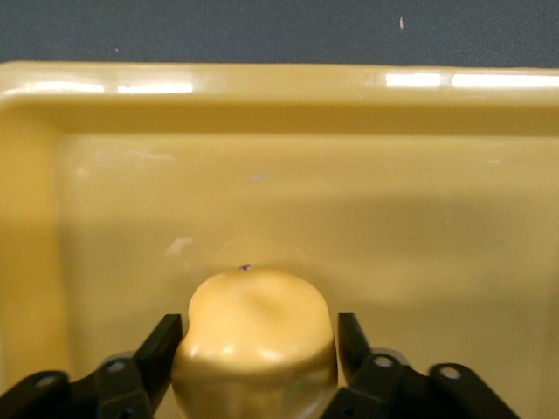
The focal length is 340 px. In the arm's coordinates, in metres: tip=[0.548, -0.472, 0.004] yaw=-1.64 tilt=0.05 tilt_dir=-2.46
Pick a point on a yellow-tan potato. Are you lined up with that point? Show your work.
Yellow-tan potato: at (253, 332)
Spot straight below the gripper: (260, 341)
Error right in the image ≈ -0.001 m
Error up in the image ≈ 0.026 m
Image right, in the arm's axes = (cos(yaw), sin(yaw)) = (cos(-1.64), sin(-1.64)) = (-0.069, -0.998)
Image up, in the arm's axes = (-sin(yaw), cos(yaw)) = (0.998, -0.069)
Move = error right × image right + error up × image up = -0.001 × (-0.069, -0.998) + 0.026 × (0.998, -0.069) = (0.026, -0.001) m
Goal = tip + move = (0.548, -0.472) + (0.026, -0.001) = (0.574, -0.473) m
Distance to move = √(0.026² + (-0.001)²) = 0.026 m
Lined up (within 0.02 m)? 0.026 ≥ 0.02, so no
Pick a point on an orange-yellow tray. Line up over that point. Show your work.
Orange-yellow tray: at (263, 88)
Spot straight below the gripper: (260, 341)
Error right in the image ≈ 0.005 m
Error up in the image ≈ 0.116 m
Image right, in the arm's axes = (cos(yaw), sin(yaw)) = (cos(-1.64), sin(-1.64)) = (-0.069, -0.998)
Image up, in the arm's axes = (-sin(yaw), cos(yaw)) = (0.998, -0.069)
Move = error right × image right + error up × image up = 0.005 × (-0.069, -0.998) + 0.116 × (0.998, -0.069) = (0.115, -0.013) m
Goal = tip + move = (0.548, -0.472) + (0.115, -0.013) = (0.663, -0.485) m
Distance to move = √(0.115² + (-0.013)²) = 0.116 m
Lined up before the move (within 0.02 m)? 0.116 ≥ 0.02, so no
